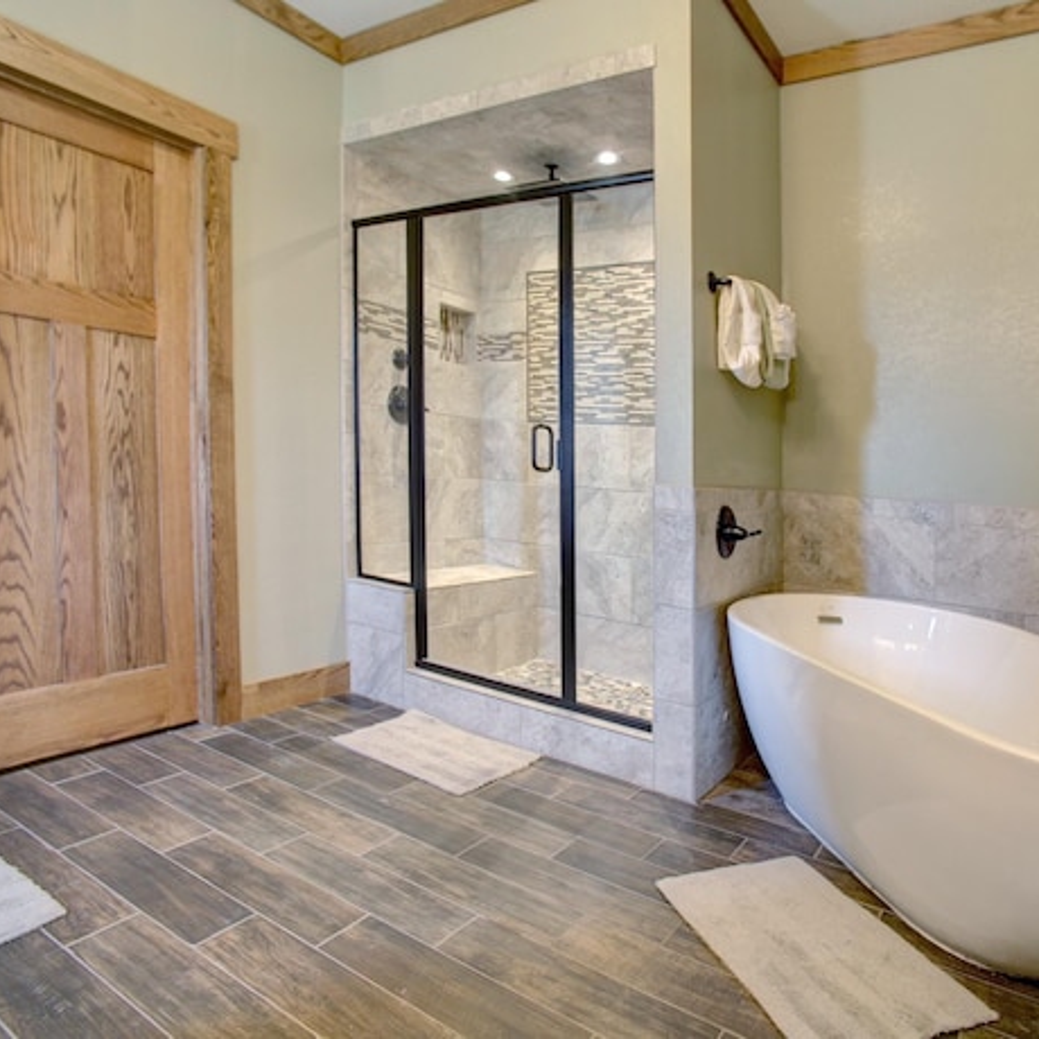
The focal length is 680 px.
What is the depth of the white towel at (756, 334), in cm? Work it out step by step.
Edge pixels: (752, 279), (753, 389)
Physical size ≈ 36.0 cm
Size in the image = √((753 - 752)² + (389 - 279)²) = 110 px
Distance from the camera = focal length · physical size / size in the image = 680 · 36.0 / 110 = 222.5 cm
